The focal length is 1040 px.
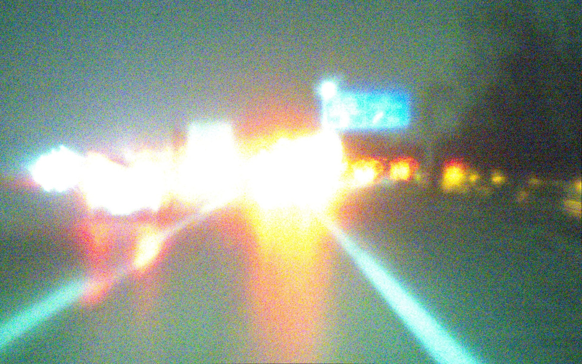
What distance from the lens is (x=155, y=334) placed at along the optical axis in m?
9.32

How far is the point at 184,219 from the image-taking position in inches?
1069

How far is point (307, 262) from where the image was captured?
629 inches

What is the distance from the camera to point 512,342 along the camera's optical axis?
29.4 feet

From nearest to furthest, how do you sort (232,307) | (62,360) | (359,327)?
(62,360), (359,327), (232,307)

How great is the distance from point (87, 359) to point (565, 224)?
61.7 feet

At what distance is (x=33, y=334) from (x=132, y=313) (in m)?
1.20

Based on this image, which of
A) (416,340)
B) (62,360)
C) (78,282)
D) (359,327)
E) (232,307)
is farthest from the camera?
(78,282)

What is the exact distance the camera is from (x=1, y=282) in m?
13.4

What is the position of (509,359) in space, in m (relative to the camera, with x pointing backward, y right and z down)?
(-8.31, 1.77, 1.44)

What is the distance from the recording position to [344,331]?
961cm

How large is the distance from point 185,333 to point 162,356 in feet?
3.68

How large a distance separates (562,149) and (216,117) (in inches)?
824

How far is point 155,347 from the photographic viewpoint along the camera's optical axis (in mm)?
8633

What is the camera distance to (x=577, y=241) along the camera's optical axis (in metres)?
20.3

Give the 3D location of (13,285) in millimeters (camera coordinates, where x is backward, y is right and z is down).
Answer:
(-12772, -3385, 1314)

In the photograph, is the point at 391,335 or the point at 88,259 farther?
the point at 88,259

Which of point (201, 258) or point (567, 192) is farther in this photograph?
point (567, 192)

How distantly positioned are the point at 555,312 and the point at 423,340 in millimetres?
2185

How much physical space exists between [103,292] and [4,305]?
1.66 metres

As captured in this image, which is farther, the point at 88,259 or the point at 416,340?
the point at 88,259

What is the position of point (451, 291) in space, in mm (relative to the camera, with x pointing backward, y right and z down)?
(-12658, 1977, 1373)

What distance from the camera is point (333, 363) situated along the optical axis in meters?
8.06
